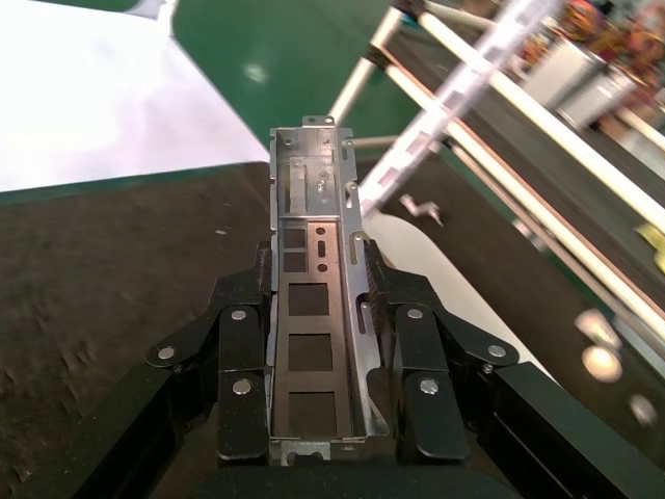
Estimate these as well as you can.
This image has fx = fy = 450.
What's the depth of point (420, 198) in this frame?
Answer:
Roughly 126.2 centimeters.
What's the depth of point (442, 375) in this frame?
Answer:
Roughly 9.9 centimeters.
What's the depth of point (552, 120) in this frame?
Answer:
Roughly 75.2 centimeters.
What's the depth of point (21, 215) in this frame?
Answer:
Roughly 22.1 centimeters.
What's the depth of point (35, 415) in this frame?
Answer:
Roughly 17.4 centimeters.
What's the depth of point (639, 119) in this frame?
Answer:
Roughly 121.4 centimeters.
